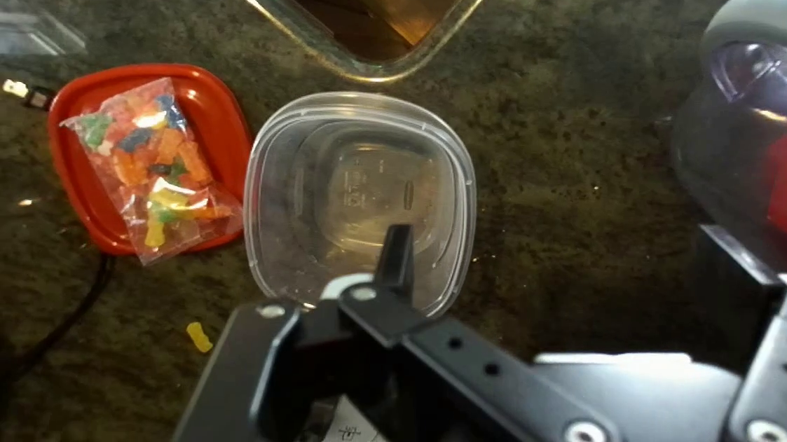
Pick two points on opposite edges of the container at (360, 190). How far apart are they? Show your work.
Actual span ≈ 15.5 cm
Opposite edges: (246, 187), (476, 213)
Span in the image = sqrt((476 - 246)^2 + (213 - 187)^2) = 231 px
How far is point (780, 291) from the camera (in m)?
0.12
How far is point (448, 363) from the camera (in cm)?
8.6
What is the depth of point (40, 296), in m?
0.48
